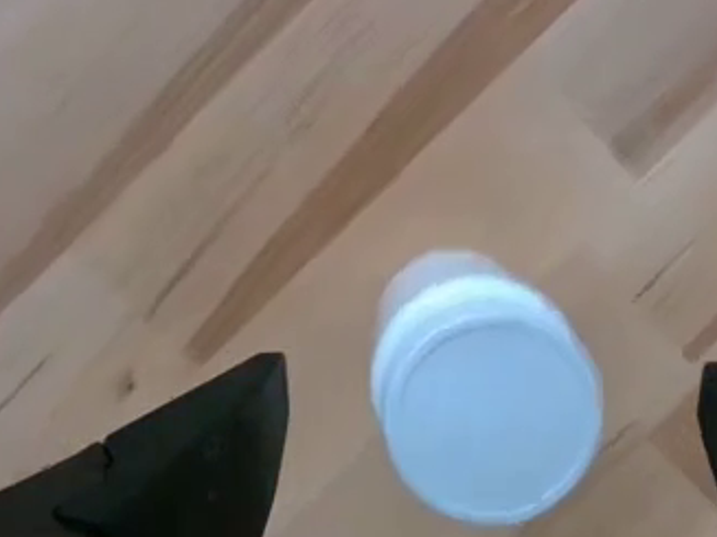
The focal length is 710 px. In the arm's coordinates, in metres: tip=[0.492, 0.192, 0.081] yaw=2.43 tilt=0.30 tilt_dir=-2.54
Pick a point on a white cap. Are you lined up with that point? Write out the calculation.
White cap: at (487, 384)
Spot straight below the gripper: (504, 393)
Offset right in the image ≈ -0.003 m
Offset up in the image ≈ 0.002 m
Image right, in the arm's axes = (cos(yaw), sin(yaw)) = (cos(2.43), sin(2.43)) = (-0.757, 0.653)
Image up, in the arm's axes = (-sin(yaw), cos(yaw)) = (-0.653, -0.757)
Move = offset right × image right + offset up × image up = -0.003 × (-0.757, 0.653) + 0.002 × (-0.653, -0.757) = (0.001, -0.003) m
New position = tip + move = (0.492, 0.192) + (0.001, -0.003) = (0.493, 0.189) m
Distance to move = √(0.001² + (-0.003)²) = 0.003 m
Lined up (within 0.02 m)? 0.003 < 0.02, so yes
